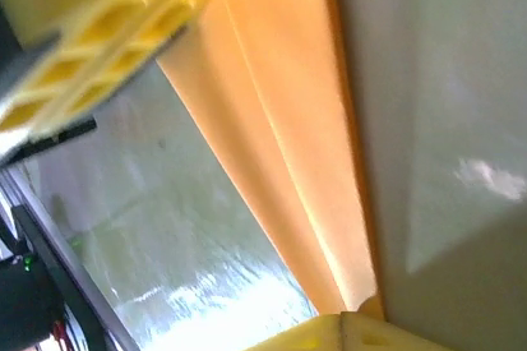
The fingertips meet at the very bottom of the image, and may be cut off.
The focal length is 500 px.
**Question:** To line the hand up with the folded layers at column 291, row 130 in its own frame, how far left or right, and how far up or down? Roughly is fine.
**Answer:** Move 1 centimeter left and 4 centimeters up.

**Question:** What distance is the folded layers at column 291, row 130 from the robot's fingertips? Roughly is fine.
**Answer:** I estimate 4 centimeters.

